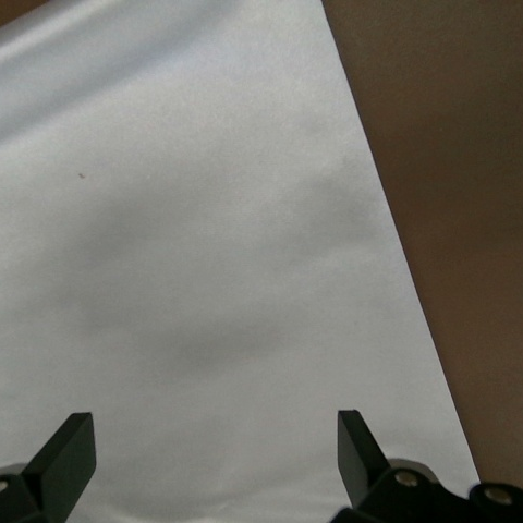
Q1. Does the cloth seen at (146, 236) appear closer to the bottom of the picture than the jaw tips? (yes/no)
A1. No

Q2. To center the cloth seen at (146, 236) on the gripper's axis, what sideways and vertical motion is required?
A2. 44 mm to the left, 65 mm up

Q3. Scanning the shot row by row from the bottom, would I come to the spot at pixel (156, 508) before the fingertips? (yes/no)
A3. Yes

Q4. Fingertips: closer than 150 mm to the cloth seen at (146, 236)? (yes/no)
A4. Yes

